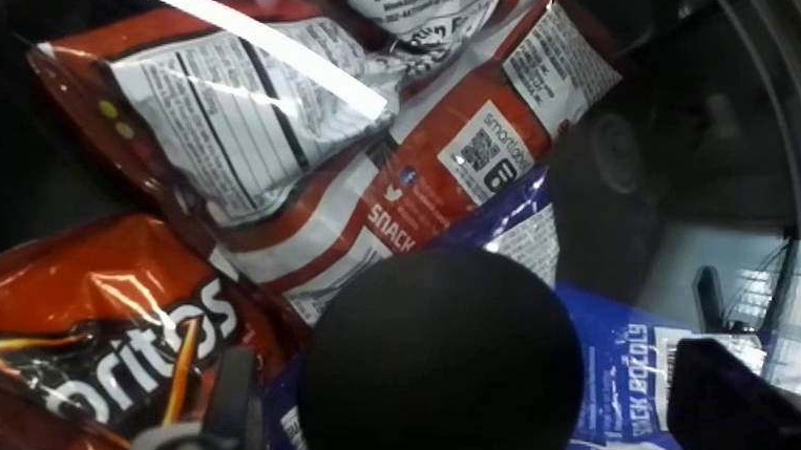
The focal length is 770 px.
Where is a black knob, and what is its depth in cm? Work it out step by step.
Position in the image: (441, 391)
Edges: (297, 388), (583, 388)
Size in the image = 583 - 297 = 286 px
Actual size ≈ 5.6 cm
Depth = focal length × actual size / size in the image = 770 × 5.6 / 286 = 15.1 cm
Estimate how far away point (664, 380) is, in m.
0.235
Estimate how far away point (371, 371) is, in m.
0.146
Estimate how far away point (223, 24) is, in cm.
19.1
